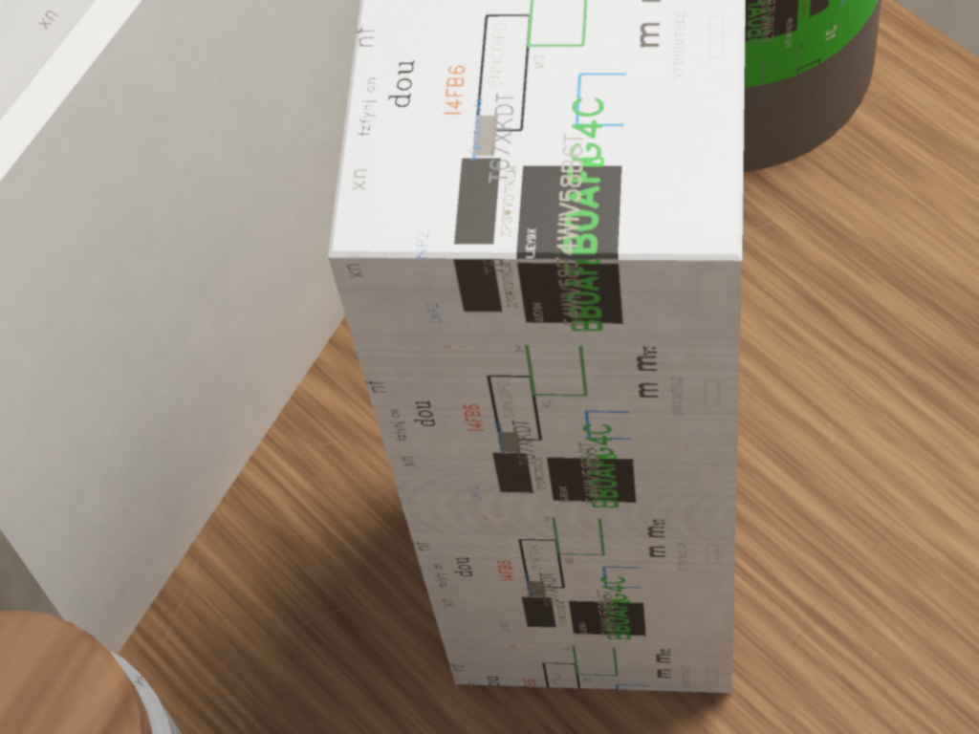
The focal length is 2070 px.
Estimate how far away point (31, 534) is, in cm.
47.1
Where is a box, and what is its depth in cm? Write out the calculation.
Position in the image: (554, 324)
Edge pixels: (352, 340), (739, 346)
Span in pixels = √((739 - 352)² + (346 - 340)²) = 387 px
Actual span ≈ 6.9 cm
Distance = focal length · actual span / span in pixels = 2070 · 6.9 / 387 = 36.9 cm
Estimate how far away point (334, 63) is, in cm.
51.3
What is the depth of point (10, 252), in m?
0.42
